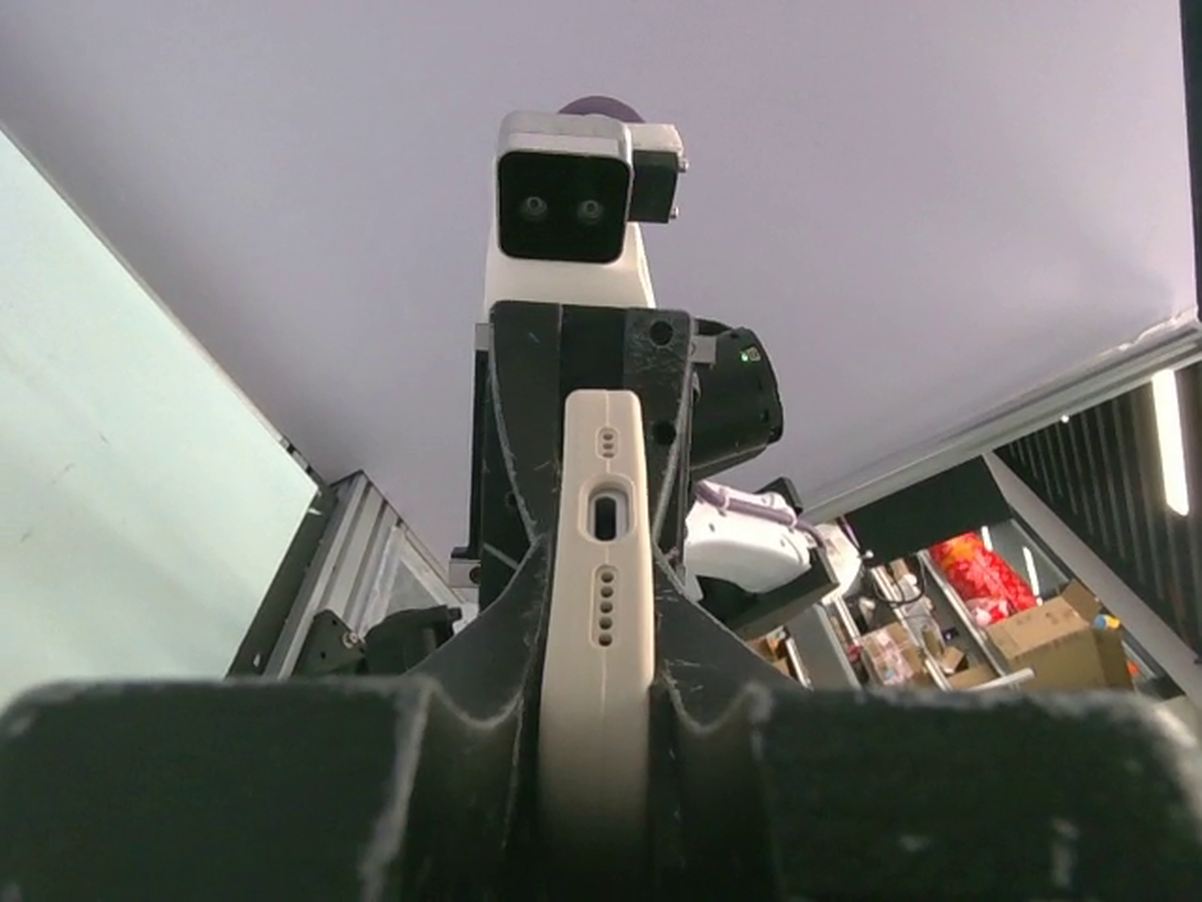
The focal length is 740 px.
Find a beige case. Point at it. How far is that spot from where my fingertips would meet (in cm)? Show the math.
Where the fingertips would meet: at (598, 544), depth ≈ 14.9 cm
Beige case: at (598, 666), depth ≈ 8.4 cm
Forward = object depth − fingertip depth = 8.4 − 14.9 = -6.5 cm
Right of the fingertips ≈ 0.1 cm
Down from the fingertips ≈ 0.6 cm
Distance = √(forward² + right² + down²) = √((-6.5)² + 0.1² + 0.6²) = 6.5 cm
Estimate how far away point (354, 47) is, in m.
0.632
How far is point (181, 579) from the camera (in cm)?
54.1
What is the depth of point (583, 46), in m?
0.643
